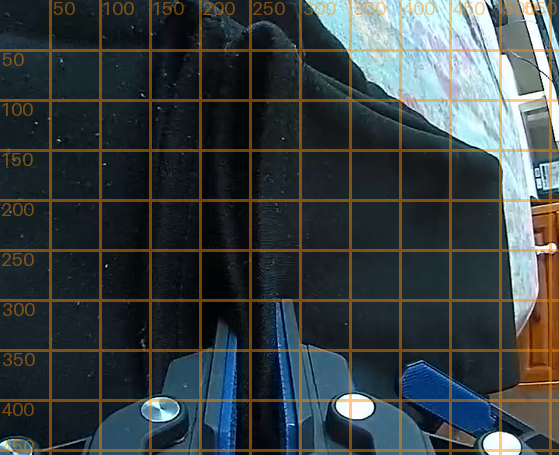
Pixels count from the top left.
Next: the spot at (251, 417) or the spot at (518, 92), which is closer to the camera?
Should be the spot at (251, 417).
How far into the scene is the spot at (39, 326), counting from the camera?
Around 9.8 cm.
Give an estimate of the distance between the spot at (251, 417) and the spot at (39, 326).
Straight line: 5.5 cm.
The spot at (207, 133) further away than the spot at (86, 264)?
Yes
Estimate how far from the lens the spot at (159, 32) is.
13.3 cm.
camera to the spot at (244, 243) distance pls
The camera is 12.9 cm from the spot at (244, 243).
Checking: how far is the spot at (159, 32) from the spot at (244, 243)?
About 6.9 cm, straight-line.
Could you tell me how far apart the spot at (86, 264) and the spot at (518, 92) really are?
Just about 185.1 cm.
